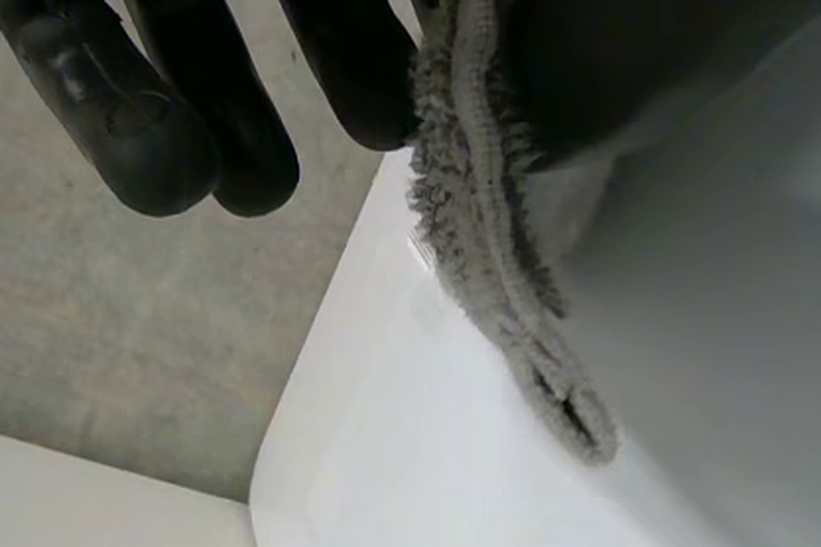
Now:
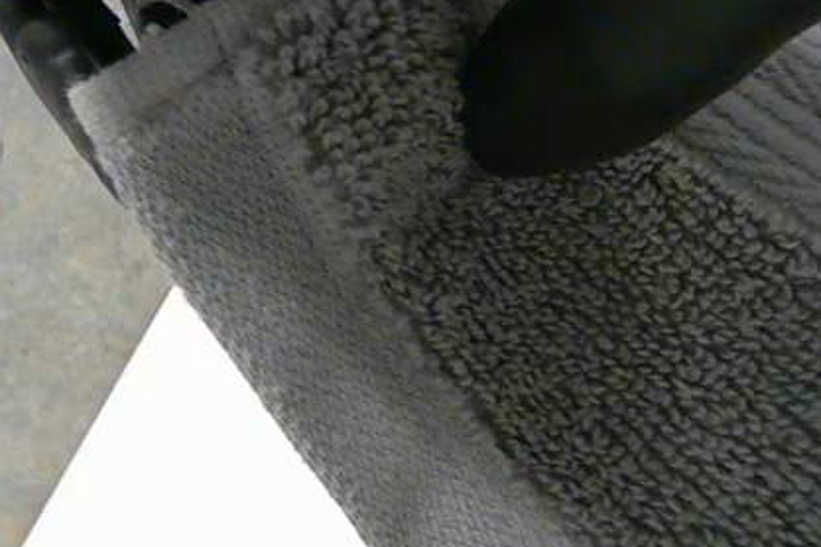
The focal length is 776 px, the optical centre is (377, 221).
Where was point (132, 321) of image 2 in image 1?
[342, 216]
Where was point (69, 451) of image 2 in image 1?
[302, 334]
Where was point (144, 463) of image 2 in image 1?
[374, 331]
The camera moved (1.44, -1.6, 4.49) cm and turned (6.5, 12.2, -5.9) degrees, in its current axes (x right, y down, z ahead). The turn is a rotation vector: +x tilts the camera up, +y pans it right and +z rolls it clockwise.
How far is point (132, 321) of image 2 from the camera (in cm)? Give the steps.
Same point in image 1: (342, 216)
Lens distortion: small
Corrected for the turn = (342, 216) rotated by (-6.5, -12.2, 5.9) degrees = (168, 293)
Parallax in x = 168 − 132 = 36 px
Pixels from centre = 168 − 377 = -209 px
Depth = (focal length × move right − pixels from centre × move ahead) / parallax = (776 × 1.44 − (-209) × 4.49) / 36 = (1117.44 − (-938.41)) / 36 = 2055.85 / 36 = 57.1 cm
